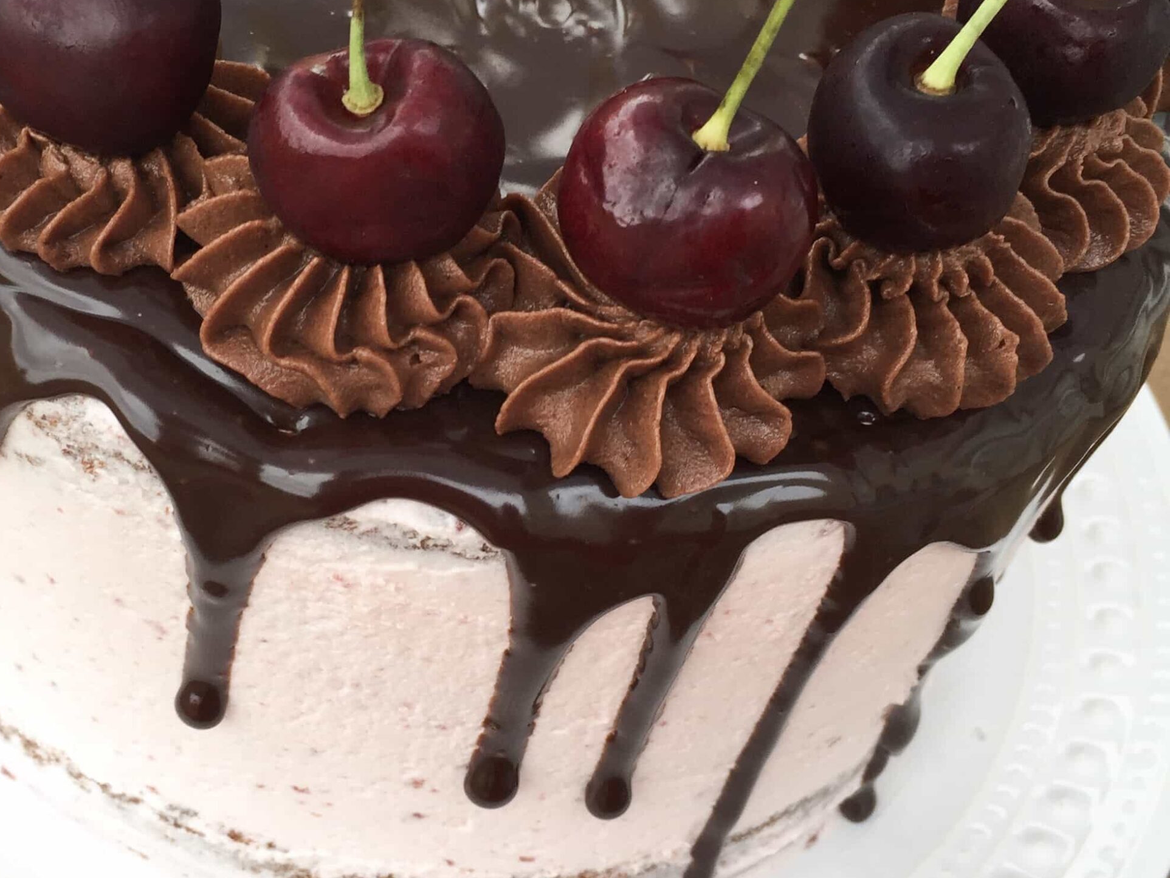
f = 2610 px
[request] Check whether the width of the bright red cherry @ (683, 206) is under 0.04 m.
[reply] Yes
